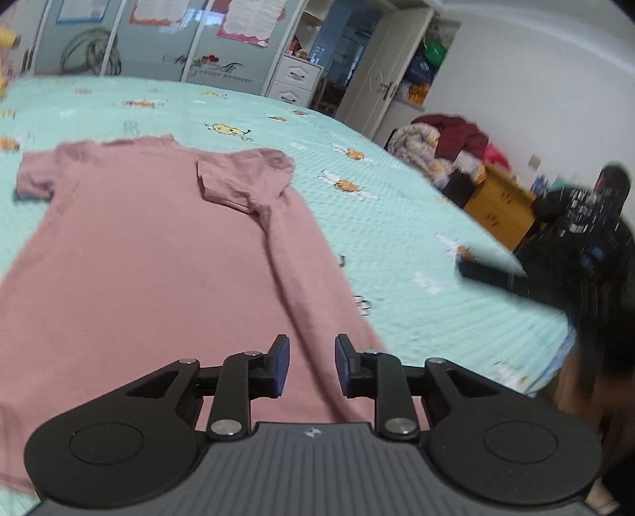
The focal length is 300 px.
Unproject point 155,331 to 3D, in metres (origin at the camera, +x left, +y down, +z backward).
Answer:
(0.124, 0.049, -0.205)

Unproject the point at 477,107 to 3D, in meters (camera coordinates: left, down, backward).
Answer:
(-1.324, -1.302, -1.838)

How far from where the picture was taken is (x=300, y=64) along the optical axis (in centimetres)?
202.0

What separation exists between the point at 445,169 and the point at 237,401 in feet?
5.614

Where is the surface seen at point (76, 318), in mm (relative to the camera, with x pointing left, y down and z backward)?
(189, 39, -176)

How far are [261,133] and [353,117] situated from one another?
250.0 centimetres

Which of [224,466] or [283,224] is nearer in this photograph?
[224,466]

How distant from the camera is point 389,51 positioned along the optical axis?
2.336 metres

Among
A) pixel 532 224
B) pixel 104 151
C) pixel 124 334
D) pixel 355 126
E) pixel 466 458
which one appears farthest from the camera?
pixel 355 126

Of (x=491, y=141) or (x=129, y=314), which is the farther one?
(x=491, y=141)

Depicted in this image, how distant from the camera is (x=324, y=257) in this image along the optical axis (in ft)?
1.200

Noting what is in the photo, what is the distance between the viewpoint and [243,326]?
245 millimetres

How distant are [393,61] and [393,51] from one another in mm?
160

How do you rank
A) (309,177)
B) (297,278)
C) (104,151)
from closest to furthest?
(297,278), (104,151), (309,177)

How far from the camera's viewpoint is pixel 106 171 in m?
0.347

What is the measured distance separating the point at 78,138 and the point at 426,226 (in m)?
0.800

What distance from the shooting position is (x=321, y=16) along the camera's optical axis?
78.86 inches

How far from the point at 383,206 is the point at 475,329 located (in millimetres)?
360

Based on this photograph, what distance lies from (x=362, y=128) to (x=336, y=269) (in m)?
2.766

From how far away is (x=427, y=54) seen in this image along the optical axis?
2.114 meters

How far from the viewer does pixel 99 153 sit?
1.195 feet

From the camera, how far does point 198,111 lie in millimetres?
770

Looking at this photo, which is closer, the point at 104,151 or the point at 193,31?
the point at 104,151
